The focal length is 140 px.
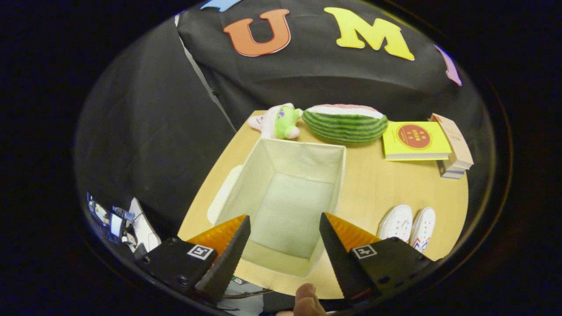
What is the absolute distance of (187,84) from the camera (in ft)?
1.675

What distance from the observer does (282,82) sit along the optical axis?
1.815 feet

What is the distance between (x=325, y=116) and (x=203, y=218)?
0.548 metres

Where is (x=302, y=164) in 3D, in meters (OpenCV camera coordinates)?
(0.043, 0.014, 0.353)

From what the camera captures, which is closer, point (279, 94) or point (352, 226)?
point (352, 226)

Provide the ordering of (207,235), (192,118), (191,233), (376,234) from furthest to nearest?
1. (192,118)
2. (191,233)
3. (376,234)
4. (207,235)

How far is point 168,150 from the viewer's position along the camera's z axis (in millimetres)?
579

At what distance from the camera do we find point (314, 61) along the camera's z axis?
0.423m

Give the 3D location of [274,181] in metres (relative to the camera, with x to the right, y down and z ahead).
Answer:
(-0.033, 0.072, 0.421)

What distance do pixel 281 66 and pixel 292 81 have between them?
0.322ft

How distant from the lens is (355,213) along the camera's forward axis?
309 millimetres

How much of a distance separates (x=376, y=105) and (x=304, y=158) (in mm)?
506

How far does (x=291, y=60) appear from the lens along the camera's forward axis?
0.443 metres

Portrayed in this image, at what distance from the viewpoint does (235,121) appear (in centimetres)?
88.5

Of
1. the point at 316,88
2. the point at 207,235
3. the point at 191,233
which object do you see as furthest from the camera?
the point at 316,88

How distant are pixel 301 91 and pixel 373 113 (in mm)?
360

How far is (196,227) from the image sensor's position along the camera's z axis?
35.3 cm

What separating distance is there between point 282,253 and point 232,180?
12.31 inches

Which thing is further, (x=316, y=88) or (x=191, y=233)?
(x=316, y=88)

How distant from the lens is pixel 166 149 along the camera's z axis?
568 millimetres

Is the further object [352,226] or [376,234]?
[376,234]

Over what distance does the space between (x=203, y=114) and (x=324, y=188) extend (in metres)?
0.789

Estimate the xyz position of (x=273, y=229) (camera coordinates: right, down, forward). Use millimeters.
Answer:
(-31, 207, 327)
